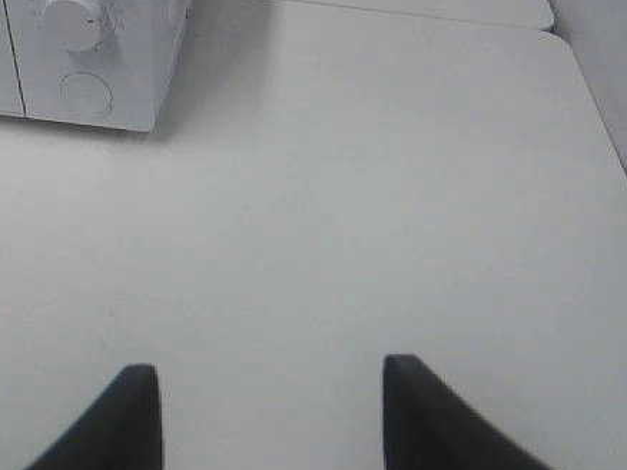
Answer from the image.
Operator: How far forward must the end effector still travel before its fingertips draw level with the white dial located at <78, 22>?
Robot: Roughly 34.9 centimeters
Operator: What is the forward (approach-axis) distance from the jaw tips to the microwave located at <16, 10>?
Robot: Roughly 36.8 centimeters
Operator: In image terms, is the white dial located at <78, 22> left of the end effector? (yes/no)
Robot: Yes
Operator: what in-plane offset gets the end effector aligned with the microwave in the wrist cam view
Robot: Left: 14.6 centimeters / up: 3.5 centimeters
